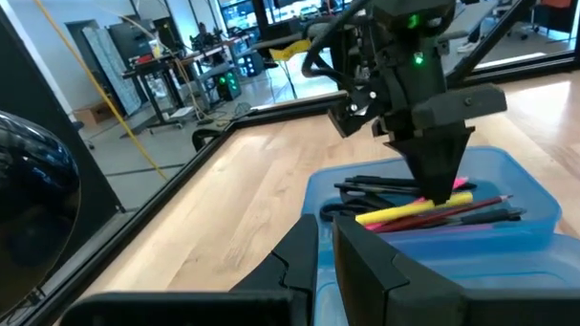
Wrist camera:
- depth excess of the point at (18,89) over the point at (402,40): 1710 mm
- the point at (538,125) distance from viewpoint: 432 mm
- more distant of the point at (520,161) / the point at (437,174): The point at (520,161)
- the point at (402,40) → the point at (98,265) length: 433 mm
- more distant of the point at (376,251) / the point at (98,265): The point at (98,265)
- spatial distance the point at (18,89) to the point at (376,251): 2618 mm
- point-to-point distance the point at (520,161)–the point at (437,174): 172 mm
